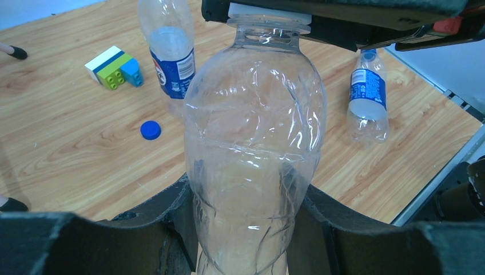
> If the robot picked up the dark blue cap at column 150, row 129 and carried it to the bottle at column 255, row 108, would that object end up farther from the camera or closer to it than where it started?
Closer.
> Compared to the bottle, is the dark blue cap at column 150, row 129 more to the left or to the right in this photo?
Left.
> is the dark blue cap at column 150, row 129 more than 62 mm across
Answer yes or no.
No.
